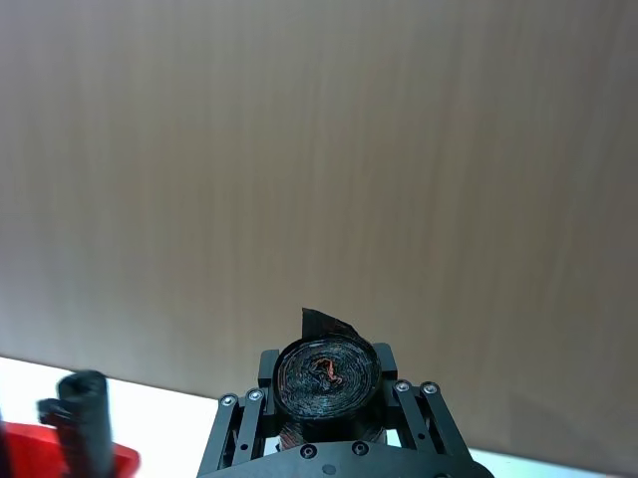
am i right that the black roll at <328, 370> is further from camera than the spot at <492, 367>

no

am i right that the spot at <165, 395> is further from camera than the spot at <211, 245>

yes

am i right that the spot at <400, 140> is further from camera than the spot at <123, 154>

no

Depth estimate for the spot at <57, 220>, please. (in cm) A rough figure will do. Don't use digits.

fifty-one centimetres

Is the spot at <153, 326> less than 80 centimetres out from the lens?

yes

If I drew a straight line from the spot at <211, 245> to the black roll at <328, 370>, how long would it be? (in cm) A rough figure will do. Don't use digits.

thirty-seven centimetres

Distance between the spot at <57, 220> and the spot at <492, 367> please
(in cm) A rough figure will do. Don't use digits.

fifty-eight centimetres

